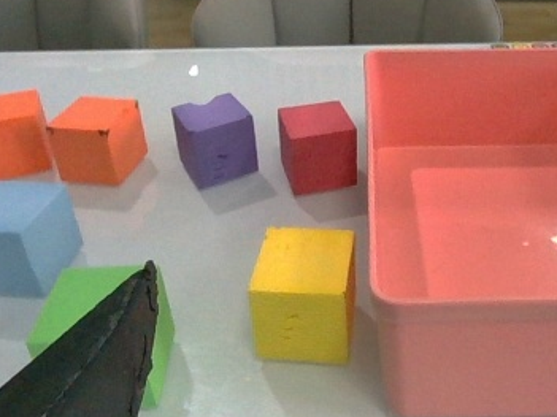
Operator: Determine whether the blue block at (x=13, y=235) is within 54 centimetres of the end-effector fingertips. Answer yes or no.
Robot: Yes
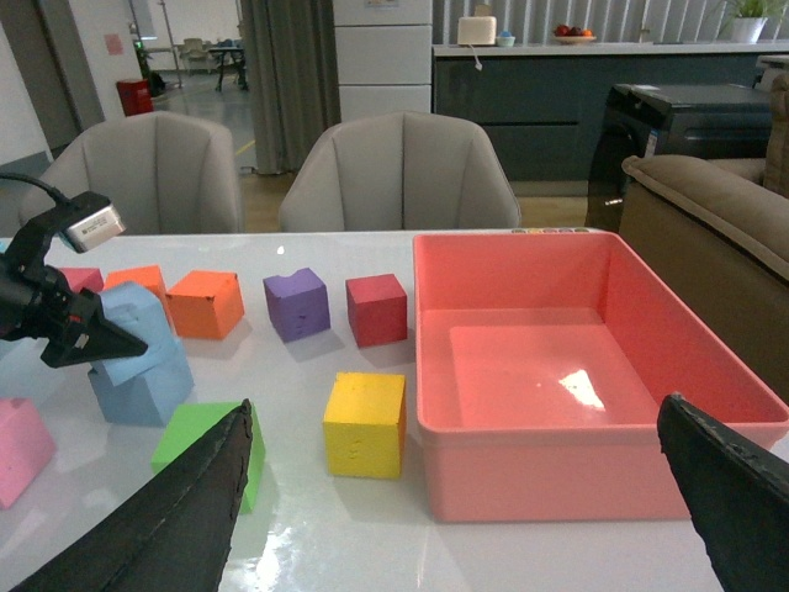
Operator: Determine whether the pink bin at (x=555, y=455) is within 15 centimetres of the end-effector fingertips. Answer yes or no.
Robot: No
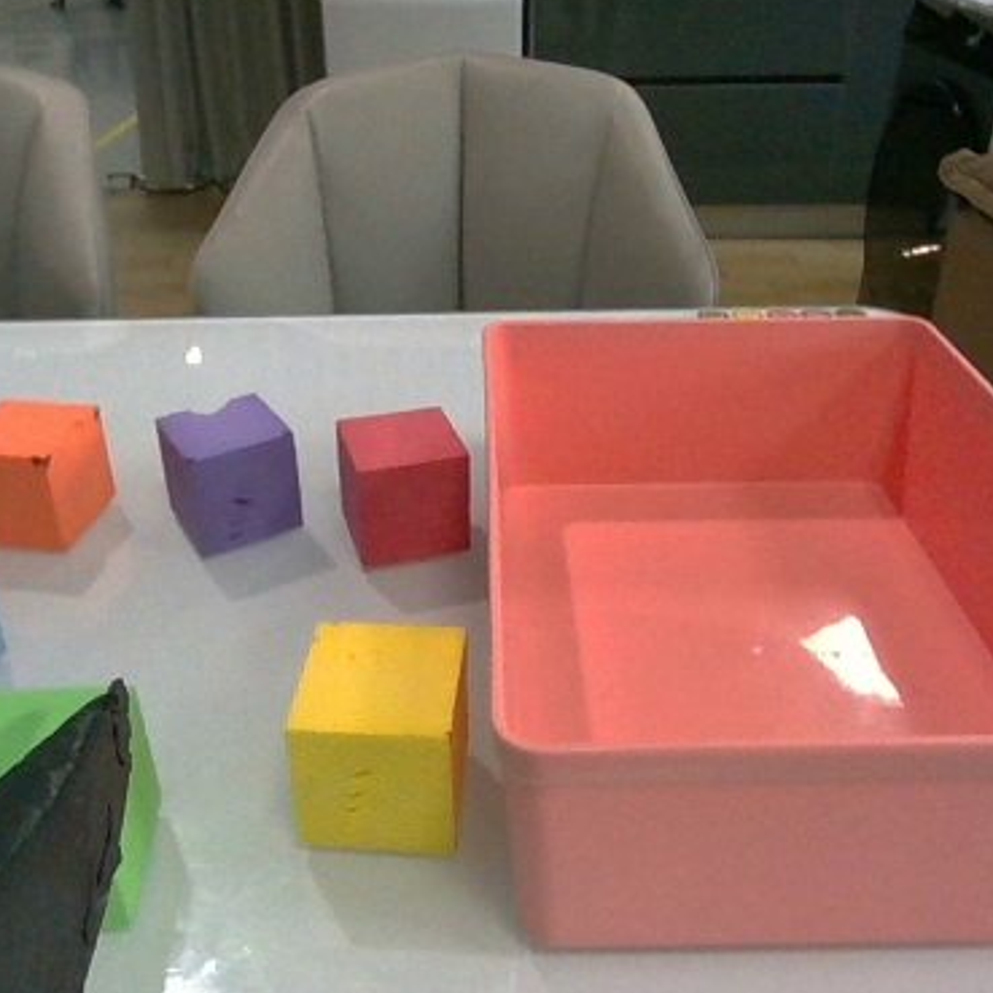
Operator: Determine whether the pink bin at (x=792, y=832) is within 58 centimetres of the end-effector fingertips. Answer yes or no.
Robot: Yes
